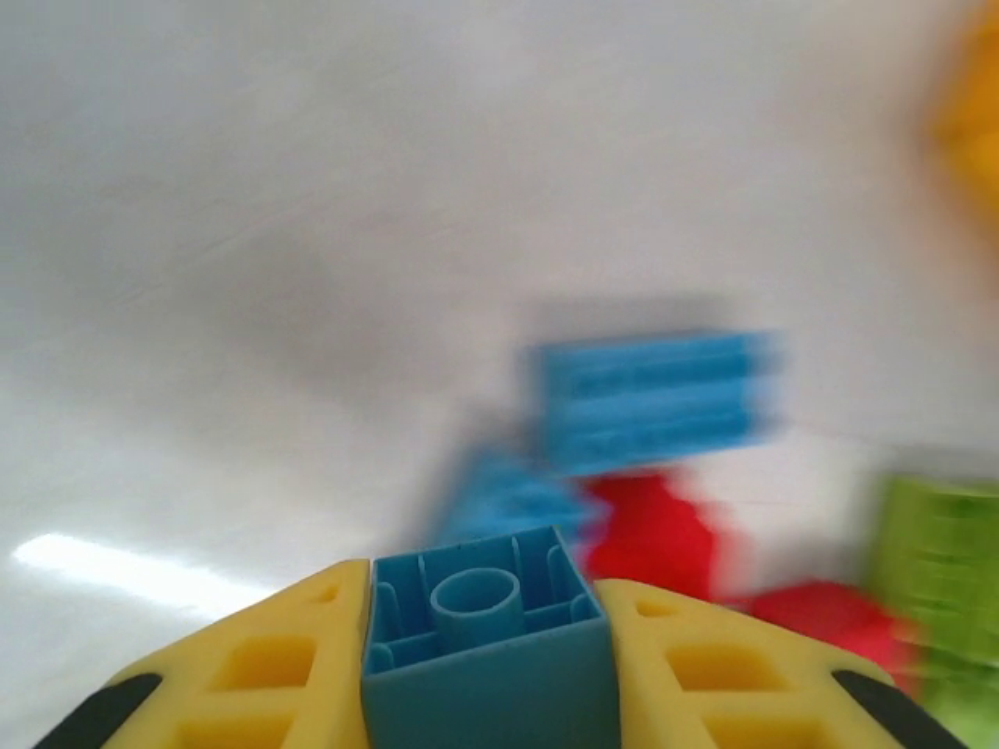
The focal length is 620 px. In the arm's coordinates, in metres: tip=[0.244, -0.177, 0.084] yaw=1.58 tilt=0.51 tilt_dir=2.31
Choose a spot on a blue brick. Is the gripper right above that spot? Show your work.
Blue brick: pixel (490, 654)
Spot straight below the gripper: (495, 608)
Offset right in the picture ≈ -0.009 m
Offset up in the picture ≈ 0.004 m
Picture right, in the arm's axes = (cos(yaw), sin(yaw)) = (cos(1.58), sin(1.58)) = (-0.009, 1.000)
Picture up, in the arm's axes = (-sin(yaw), cos(yaw)) = (-1.000, -0.009)
Move = offset right * picture right + offset up * picture up = -0.009 * (-0.009, 1.000) + 0.004 * (-1.000, -0.009) = (-0.004, -0.009) m
Target = tip + move = (0.244, -0.177) + (-0.004, -0.009) = (0.240, -0.186) m
Distance to move = sqrt((-0.004)^2 + (-0.009)^2) = 0.010 m
Lined up (within 0.02 m)? 0.010 < 0.02, so yes
